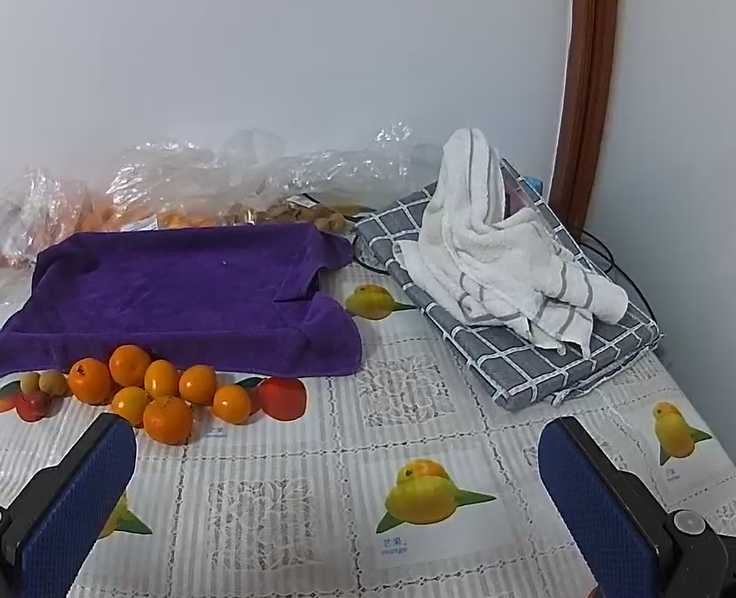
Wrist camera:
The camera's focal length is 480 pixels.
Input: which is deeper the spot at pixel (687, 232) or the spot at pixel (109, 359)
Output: the spot at pixel (687, 232)
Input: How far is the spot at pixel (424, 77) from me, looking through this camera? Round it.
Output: 62 centimeters
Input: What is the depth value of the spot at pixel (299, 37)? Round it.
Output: 56 centimeters
